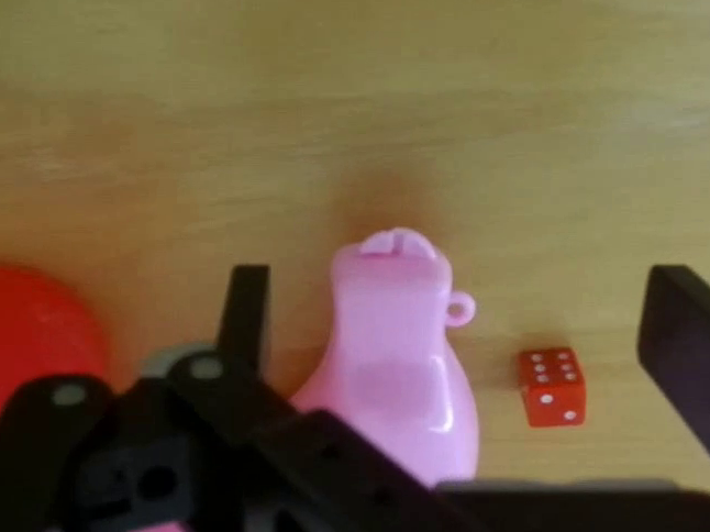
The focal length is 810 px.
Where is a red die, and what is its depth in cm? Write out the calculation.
Pixel: (552, 376)
Endpoints: (550, 347), (555, 425)
Span in pixels = sqrt((555 - 550)**2 + (425 - 347)**2) = 78 px
True span ~ 2.1 cm
Depth = focal length * true span / span in pixels = 810 * 2.1 / 78 = 21.8 cm
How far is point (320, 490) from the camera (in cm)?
8.6
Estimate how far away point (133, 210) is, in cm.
20.2
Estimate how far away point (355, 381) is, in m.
0.188
